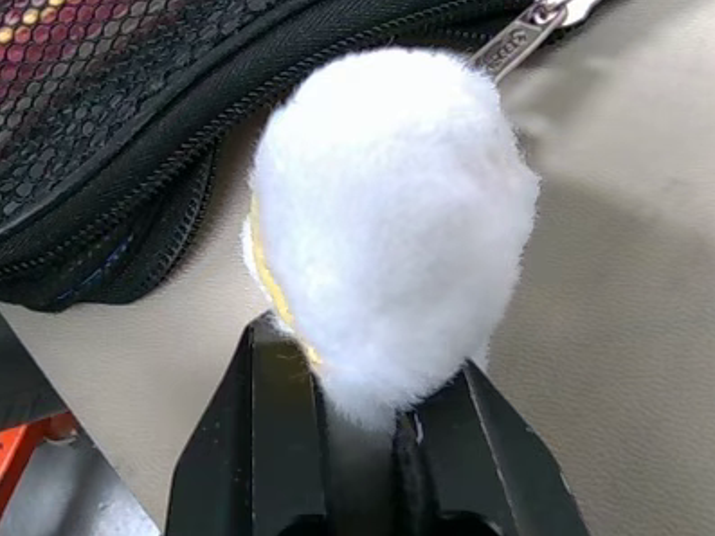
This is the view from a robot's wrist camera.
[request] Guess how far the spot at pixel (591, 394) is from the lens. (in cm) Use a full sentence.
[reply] From the lens, the spot at pixel (591, 394) is about 11.5 centimeters away.
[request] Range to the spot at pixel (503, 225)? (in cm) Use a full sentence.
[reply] The spot at pixel (503, 225) sits 6.9 centimeters from the camera.
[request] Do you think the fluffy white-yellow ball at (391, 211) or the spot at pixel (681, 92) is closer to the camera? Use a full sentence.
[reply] For the fluffy white-yellow ball at (391, 211) versus the spot at pixel (681, 92), closer to the camera is the fluffy white-yellow ball at (391, 211).
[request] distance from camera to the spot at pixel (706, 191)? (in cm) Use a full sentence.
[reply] The distance from the camera to the spot at pixel (706, 191) comes out to 12.5 centimeters.
